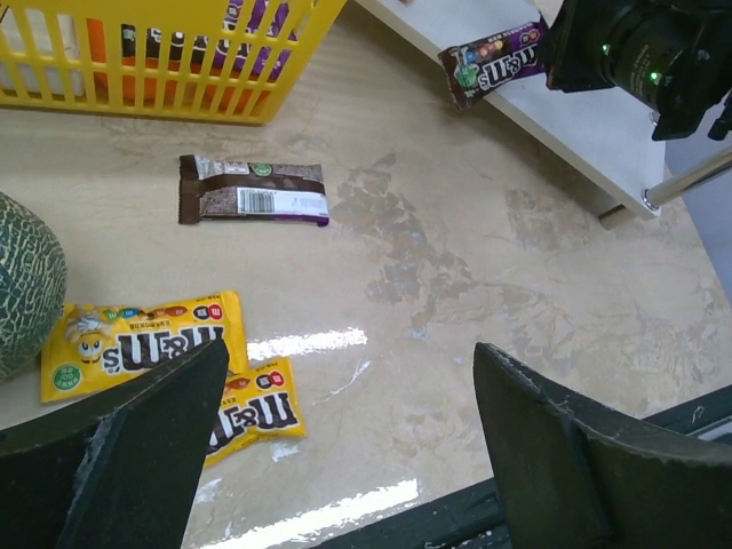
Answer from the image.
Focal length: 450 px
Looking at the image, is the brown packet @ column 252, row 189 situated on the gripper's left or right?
left
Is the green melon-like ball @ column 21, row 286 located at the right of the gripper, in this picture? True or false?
False.
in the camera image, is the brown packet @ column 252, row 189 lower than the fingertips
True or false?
False.
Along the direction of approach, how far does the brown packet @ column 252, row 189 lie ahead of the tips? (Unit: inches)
8.9
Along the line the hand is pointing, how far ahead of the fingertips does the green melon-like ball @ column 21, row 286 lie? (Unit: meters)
0.062
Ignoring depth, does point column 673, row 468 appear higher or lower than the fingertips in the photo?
Lower.
